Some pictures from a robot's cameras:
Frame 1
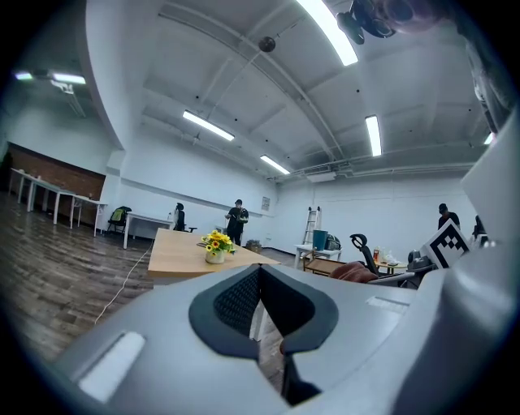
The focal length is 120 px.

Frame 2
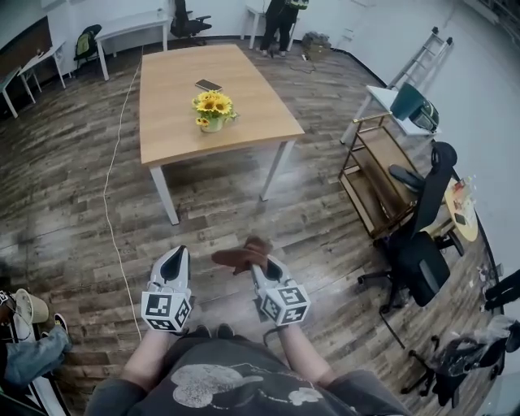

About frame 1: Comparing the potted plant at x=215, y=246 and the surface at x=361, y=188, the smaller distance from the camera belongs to the potted plant at x=215, y=246.
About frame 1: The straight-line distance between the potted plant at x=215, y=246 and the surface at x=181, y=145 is 3.76m.
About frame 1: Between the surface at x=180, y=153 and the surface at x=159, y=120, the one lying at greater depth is the surface at x=180, y=153.
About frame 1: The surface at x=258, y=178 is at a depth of 4.97m.
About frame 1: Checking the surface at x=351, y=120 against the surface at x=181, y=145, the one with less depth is the surface at x=351, y=120.
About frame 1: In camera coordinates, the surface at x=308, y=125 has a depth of 2.40m.
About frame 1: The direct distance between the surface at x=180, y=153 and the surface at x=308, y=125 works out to 3.47m.
